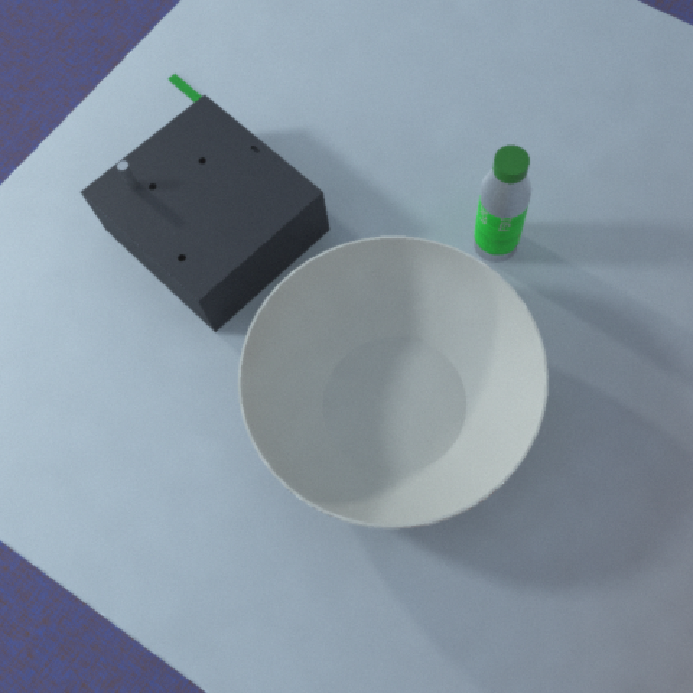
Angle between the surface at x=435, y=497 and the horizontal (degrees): 43
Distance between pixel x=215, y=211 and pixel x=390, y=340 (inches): 7.8
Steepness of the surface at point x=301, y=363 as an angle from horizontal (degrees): 39
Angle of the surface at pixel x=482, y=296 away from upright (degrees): 27
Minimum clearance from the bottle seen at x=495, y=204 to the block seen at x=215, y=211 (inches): 5.6
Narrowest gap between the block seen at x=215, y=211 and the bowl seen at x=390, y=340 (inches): 1.9
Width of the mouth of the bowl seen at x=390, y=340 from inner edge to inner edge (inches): 9.8
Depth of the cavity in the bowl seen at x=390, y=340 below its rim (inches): 3.2
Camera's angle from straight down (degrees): 23
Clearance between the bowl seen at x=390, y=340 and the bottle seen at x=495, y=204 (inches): 1.8
